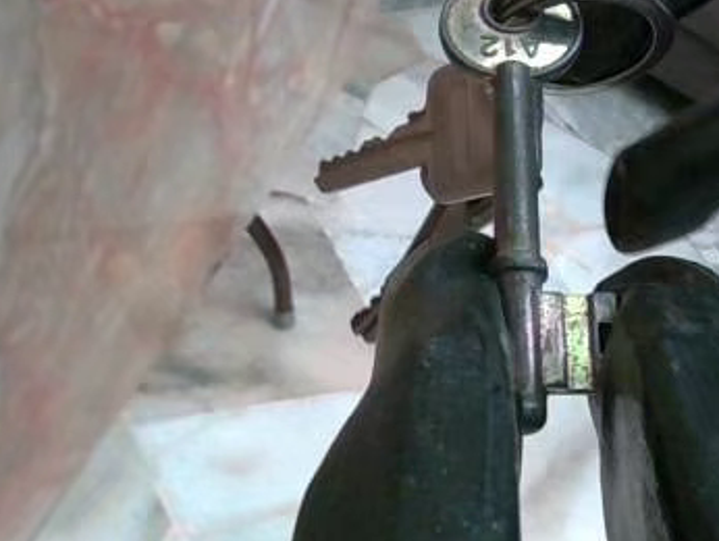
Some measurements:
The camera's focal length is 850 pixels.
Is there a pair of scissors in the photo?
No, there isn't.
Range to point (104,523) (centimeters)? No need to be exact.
85
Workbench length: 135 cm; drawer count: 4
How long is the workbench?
135 cm
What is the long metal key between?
The long metal key is between the two dark gripper fingers.
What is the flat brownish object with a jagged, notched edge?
It is a key with a toothed blade.
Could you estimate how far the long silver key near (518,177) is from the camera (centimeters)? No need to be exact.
10
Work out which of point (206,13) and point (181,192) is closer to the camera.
point (206,13)
